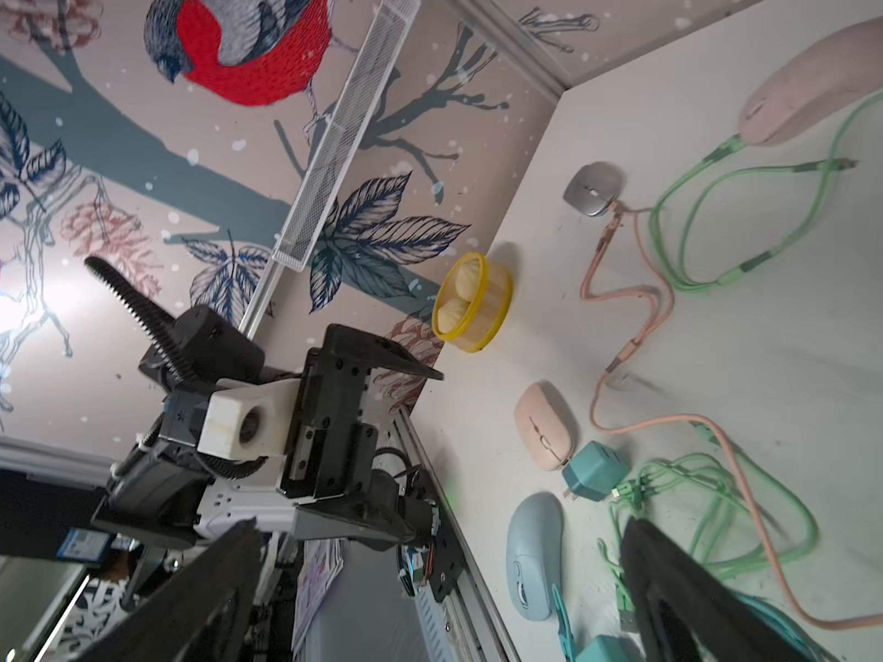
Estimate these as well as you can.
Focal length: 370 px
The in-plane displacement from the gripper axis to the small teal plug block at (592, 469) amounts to 13.5 cm right and 17.3 cm down.
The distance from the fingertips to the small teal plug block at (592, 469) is 29.0 cm.
